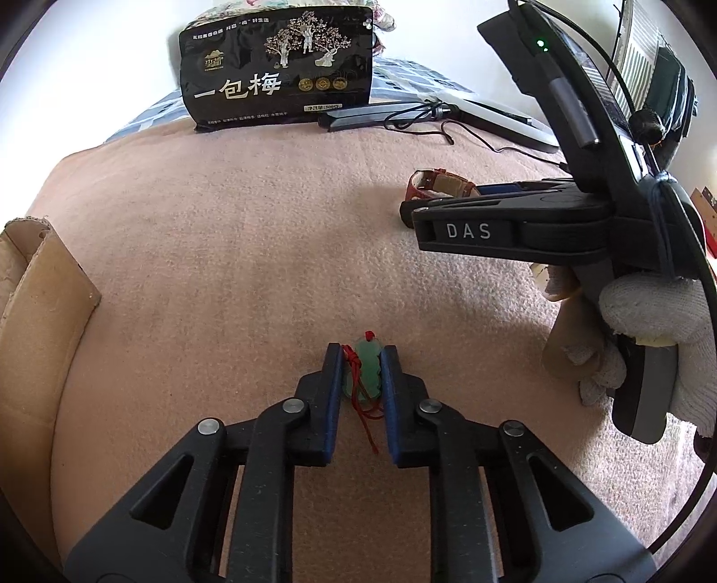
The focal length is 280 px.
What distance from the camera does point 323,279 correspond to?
149mm

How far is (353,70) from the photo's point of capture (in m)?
0.251

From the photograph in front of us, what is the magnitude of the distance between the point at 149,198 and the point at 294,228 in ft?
0.509

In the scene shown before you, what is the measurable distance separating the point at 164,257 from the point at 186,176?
109 millimetres

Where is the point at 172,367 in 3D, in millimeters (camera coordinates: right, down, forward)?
(-92, 41, 108)

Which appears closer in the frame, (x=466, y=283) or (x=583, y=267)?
(x=583, y=267)

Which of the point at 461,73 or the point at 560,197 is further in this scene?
the point at 461,73

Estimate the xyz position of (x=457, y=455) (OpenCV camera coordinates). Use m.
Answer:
(0.024, 0.042, 0.055)

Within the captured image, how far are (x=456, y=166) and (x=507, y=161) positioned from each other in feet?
0.314

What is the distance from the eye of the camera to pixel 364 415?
10.6cm

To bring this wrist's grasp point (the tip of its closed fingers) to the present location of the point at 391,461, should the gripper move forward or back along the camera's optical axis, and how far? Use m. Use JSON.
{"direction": "back", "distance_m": 0.036}

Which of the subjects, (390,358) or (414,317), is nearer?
(390,358)

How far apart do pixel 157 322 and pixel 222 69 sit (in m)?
0.297

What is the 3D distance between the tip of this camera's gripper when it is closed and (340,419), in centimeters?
3.5

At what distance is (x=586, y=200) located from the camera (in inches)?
2.56

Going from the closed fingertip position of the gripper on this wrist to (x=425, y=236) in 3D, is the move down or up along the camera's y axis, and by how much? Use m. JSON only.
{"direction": "up", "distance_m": 0.056}

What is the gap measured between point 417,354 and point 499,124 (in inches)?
15.18

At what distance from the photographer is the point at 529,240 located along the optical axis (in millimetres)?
80

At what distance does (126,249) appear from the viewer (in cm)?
15.1

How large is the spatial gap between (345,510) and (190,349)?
0.102m

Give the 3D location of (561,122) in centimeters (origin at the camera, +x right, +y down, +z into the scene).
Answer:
(6.9, -5.5, 6.4)

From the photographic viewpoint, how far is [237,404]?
103 millimetres

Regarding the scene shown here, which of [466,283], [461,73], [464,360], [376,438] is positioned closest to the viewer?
[376,438]

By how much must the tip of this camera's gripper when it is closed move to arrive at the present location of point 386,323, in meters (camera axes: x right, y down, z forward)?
(0.014, -0.015, 0.005)

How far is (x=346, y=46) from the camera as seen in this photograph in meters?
0.231

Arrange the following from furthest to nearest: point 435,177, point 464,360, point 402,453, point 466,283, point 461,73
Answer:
point 461,73 → point 435,177 → point 466,283 → point 464,360 → point 402,453

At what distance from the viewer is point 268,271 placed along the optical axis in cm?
14.9
